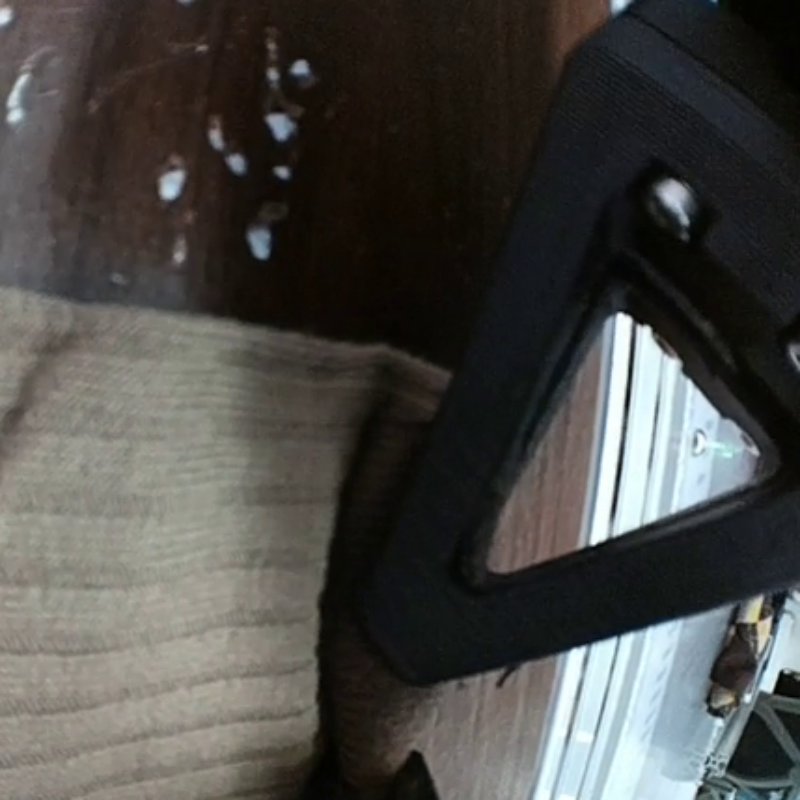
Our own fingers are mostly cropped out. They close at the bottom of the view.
How should I move, left or right, to get my gripper in line with the tan-brown ribbed sock?
left
How far is the tan-brown ribbed sock from the tool's pointing line, up or down, in the wrist camera image? (Unit: millimetres) Just the number. Positive means up.
+59
I'd like the distance from the camera to the tan-brown ribbed sock. (Unit: millimetres) Just the number.
53
